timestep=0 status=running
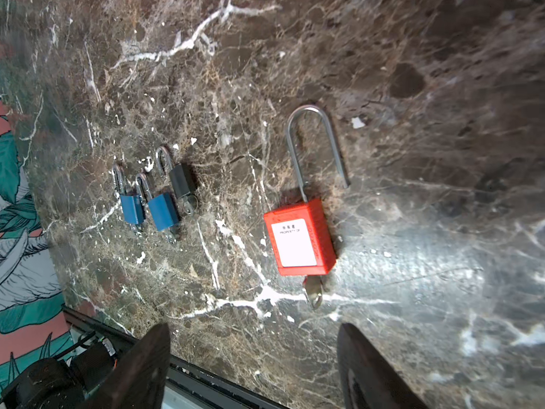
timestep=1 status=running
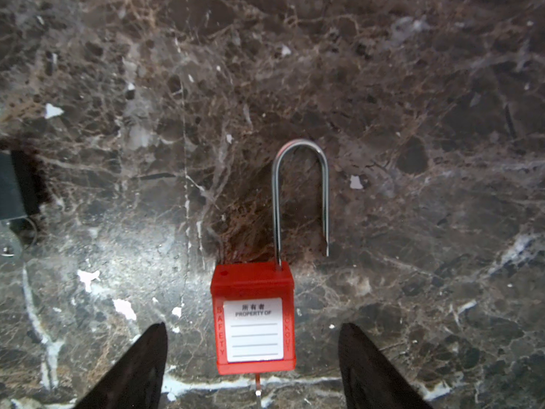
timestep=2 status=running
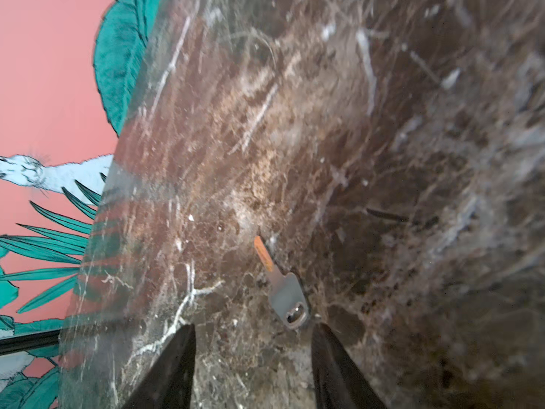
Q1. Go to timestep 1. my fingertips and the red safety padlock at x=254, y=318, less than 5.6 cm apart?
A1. Yes.

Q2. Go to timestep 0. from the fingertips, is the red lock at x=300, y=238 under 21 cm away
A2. Yes.

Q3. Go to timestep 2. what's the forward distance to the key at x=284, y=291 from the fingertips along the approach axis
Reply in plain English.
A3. Along the gripper's pointing direction, the key at x=284, y=291 lies ahead of the fingertips by 3.7 cm.

